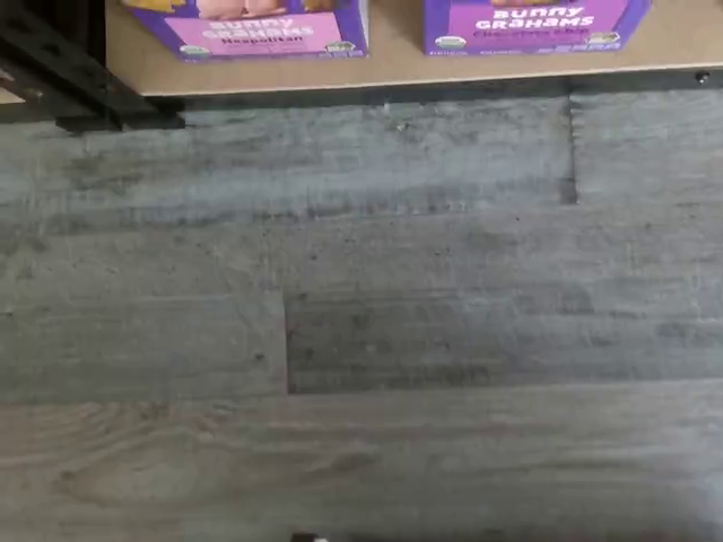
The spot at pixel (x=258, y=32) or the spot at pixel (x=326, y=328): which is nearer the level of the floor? The one that's lower is the spot at pixel (x=326, y=328).
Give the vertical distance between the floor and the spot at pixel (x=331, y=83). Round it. The spot at pixel (x=331, y=83) is 3 inches above the floor.
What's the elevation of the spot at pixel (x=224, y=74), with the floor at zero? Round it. Measured up from the floor, the spot at pixel (x=224, y=74) is at 3 inches.
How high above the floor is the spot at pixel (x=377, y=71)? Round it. The spot at pixel (x=377, y=71) is 3 inches above the floor.
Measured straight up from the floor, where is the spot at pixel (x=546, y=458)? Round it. Measured up from the floor, the spot at pixel (x=546, y=458) is at 0 inches.
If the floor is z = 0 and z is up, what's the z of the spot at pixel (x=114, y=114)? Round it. The spot at pixel (x=114, y=114) is 1 inch above the floor.
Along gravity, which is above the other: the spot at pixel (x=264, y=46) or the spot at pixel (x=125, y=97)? Of the spot at pixel (x=264, y=46) and the spot at pixel (x=125, y=97), the spot at pixel (x=264, y=46) is higher.
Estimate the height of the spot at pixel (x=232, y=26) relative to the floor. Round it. Relative to the floor, the height of the spot at pixel (x=232, y=26) is 6 inches.
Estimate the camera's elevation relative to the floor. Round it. The camera is 22 inches above the floor.
